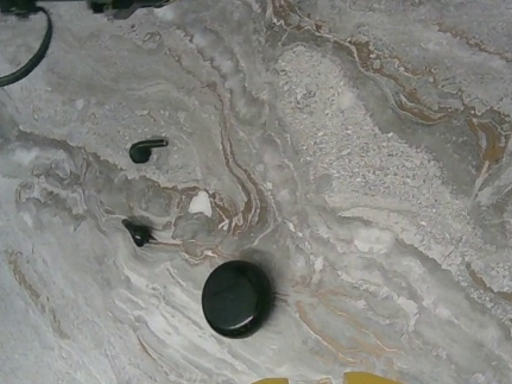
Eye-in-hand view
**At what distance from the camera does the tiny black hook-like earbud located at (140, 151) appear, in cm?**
The camera is 35.9 centimeters from the tiny black hook-like earbud located at (140, 151).

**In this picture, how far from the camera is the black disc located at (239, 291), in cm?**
28.5 centimeters from the camera.

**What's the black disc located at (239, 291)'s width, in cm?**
The black disc located at (239, 291): about 4.6 centimeters.

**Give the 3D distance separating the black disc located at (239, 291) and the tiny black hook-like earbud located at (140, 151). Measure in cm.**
I get 15.1 centimeters.

